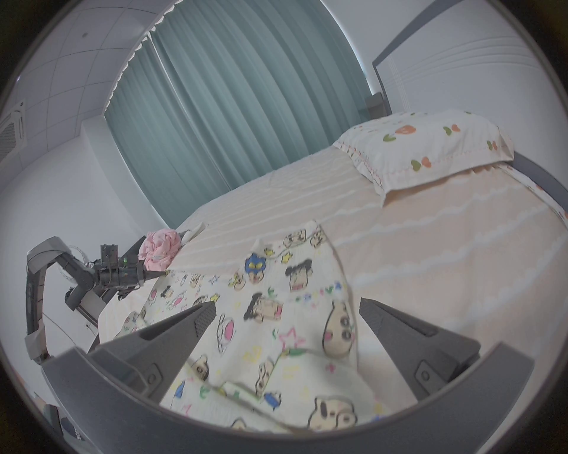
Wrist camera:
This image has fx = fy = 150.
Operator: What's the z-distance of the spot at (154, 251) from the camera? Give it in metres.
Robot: 0.548 metres
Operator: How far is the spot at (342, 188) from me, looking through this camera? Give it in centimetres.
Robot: 37.7 centimetres
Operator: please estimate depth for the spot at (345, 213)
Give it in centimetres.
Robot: 28.8 centimetres
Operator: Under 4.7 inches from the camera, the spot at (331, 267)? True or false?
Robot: false
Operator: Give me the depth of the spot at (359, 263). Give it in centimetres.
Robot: 18.7 centimetres
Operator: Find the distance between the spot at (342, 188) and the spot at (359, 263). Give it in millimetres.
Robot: 247 millimetres
